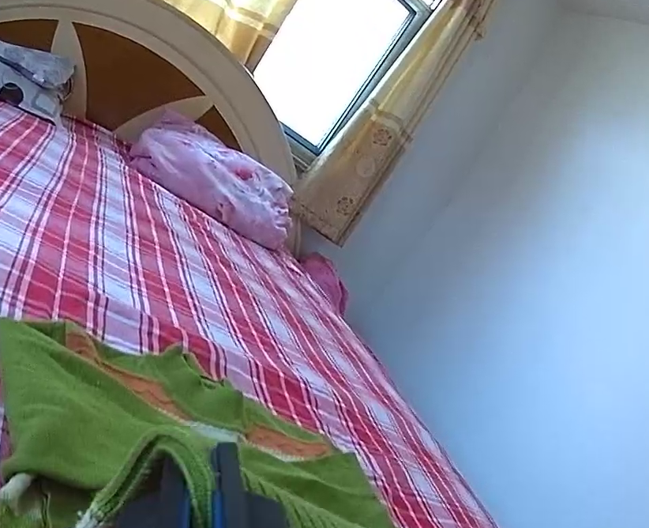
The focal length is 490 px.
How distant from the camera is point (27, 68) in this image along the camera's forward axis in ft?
3.760

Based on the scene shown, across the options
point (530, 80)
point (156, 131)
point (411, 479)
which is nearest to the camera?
point (411, 479)

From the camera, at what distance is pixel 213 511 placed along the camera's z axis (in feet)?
0.291

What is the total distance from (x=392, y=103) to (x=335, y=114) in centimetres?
28.0

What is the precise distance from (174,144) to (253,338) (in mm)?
942

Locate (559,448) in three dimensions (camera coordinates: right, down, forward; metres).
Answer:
(0.864, 0.589, 1.474)

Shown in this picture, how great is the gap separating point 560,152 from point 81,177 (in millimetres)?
1988

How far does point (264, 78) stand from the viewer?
75.10 inches

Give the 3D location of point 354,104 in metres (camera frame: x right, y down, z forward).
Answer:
(0.157, -0.705, 2.079)

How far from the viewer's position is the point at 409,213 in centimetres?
237.1

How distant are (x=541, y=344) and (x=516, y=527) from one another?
67.8cm

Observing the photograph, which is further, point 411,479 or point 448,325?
point 448,325

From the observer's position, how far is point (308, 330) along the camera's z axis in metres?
1.008

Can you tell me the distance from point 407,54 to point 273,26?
58.6 cm

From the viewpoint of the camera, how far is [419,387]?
2.068 m

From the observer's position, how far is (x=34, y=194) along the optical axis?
65.2 centimetres

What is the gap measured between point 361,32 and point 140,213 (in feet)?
4.996

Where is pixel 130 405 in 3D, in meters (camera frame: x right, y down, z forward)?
(-0.153, 0.112, 0.350)

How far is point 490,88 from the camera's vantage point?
2.294 m

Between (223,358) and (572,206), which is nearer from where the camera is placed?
(223,358)

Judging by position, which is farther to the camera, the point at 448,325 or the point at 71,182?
the point at 448,325

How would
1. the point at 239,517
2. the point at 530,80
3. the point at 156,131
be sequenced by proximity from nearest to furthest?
the point at 239,517 → the point at 156,131 → the point at 530,80

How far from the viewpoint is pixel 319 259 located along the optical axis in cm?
205.5
